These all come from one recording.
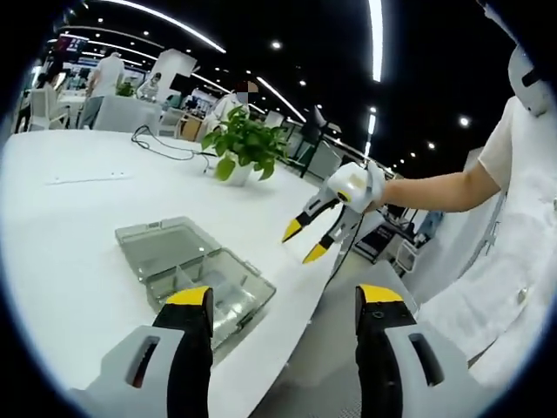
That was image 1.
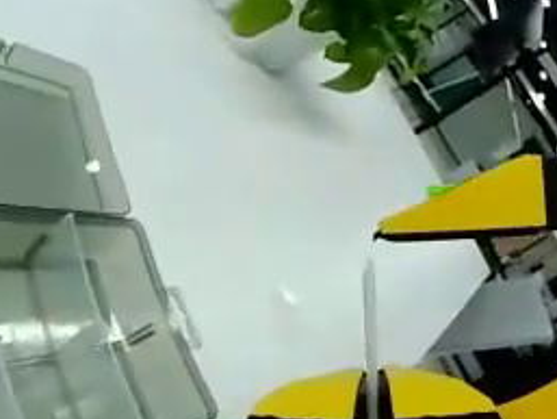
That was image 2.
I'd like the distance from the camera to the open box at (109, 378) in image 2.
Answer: 22.9 cm.
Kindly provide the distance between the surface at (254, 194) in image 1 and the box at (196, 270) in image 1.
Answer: 55.2 cm.
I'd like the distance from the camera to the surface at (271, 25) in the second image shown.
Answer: 60.0 cm.
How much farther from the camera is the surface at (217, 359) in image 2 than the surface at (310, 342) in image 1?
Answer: 7.1 cm.
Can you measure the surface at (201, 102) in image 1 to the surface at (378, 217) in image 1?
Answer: 555.8 cm.
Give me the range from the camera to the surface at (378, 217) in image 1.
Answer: 114.6 cm.
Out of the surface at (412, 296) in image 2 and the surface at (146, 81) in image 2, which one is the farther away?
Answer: The surface at (412, 296) in image 2.
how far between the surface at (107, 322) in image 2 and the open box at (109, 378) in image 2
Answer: 3.4 cm.
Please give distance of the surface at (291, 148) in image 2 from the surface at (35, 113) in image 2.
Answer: 41.2 cm.
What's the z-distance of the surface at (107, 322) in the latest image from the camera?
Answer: 25.0 cm.
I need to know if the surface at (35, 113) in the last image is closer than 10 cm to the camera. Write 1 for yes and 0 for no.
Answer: 0
